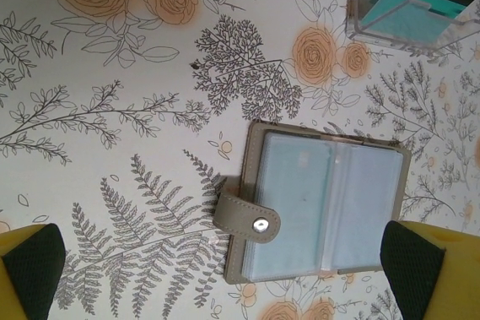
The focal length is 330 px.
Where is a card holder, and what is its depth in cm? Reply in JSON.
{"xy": [315, 205], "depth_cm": 22.8}
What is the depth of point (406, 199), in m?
0.291
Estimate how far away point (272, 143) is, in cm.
20.7
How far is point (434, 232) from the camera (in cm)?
8.0
